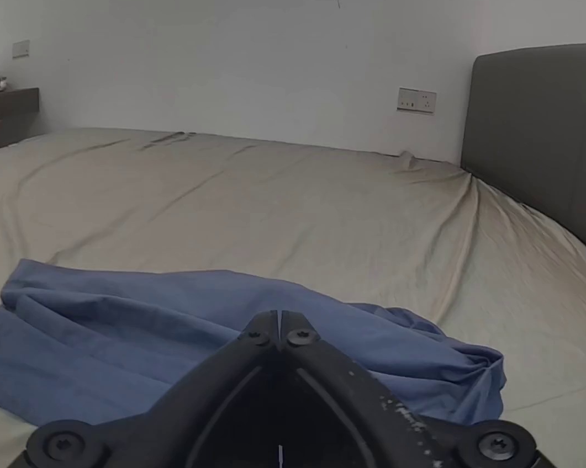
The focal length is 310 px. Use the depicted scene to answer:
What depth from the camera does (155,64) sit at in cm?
118.2

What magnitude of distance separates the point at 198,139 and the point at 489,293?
1170mm

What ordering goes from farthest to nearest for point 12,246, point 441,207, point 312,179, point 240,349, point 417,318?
point 312,179
point 441,207
point 12,246
point 417,318
point 240,349

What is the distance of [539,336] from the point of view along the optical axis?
336 millimetres

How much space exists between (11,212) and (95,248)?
0.290m

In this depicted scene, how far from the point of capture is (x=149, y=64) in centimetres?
118.4

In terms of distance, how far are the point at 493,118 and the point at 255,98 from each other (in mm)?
971

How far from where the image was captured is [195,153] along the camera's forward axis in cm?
102.8

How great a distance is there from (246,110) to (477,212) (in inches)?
39.13

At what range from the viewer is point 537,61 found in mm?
658

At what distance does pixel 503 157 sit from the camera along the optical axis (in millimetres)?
911

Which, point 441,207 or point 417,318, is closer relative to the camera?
point 417,318

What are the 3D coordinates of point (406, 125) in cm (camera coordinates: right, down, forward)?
(50.0, -45.7, 124.7)

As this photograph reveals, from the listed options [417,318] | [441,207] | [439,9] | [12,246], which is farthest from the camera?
[439,9]

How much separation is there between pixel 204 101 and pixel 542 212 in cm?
134.5

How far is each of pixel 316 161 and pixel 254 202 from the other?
17.29 inches

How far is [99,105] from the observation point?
4.192 ft

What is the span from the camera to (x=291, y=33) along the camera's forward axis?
1.103 m

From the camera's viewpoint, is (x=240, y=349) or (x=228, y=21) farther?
(x=228, y=21)

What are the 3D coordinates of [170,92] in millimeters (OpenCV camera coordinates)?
(-556, -621, 1241)

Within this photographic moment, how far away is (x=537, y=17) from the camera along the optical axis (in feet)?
3.052

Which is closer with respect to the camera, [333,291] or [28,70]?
[333,291]

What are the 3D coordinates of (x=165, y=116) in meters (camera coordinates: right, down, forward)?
(-0.593, -0.525, 1.293)
